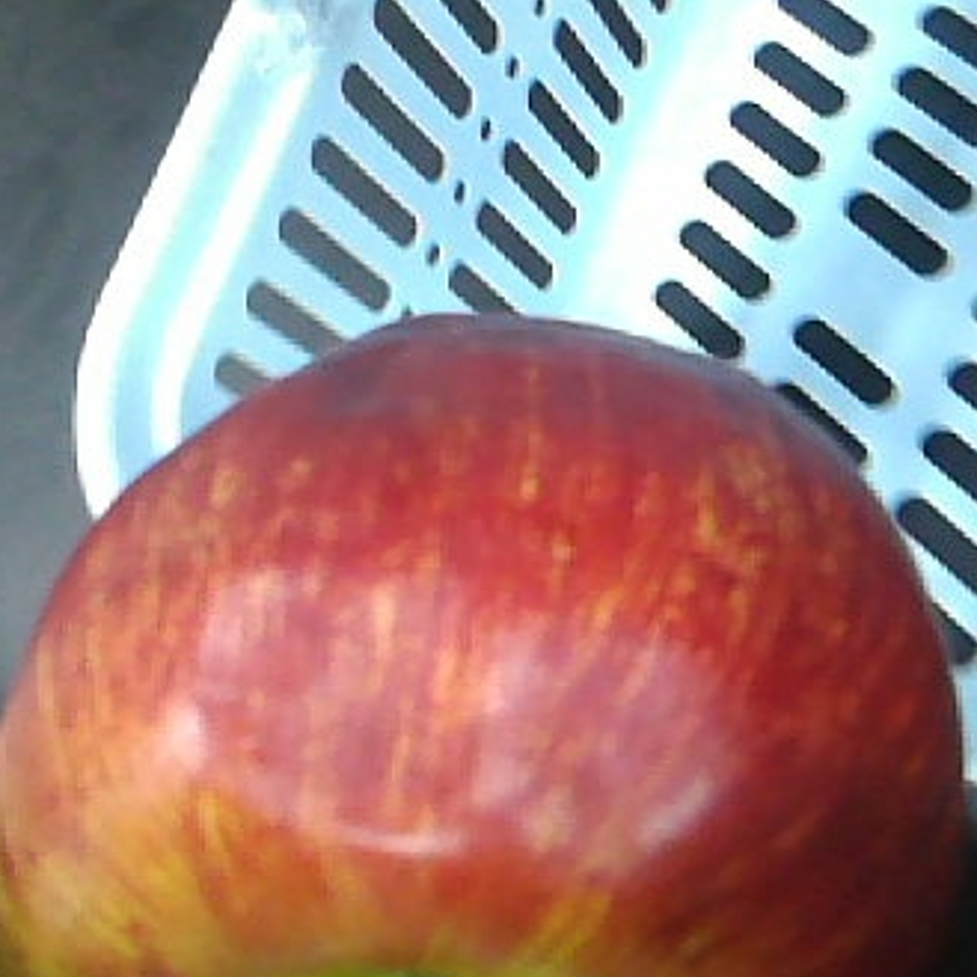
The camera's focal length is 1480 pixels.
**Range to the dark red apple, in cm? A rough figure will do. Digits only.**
8

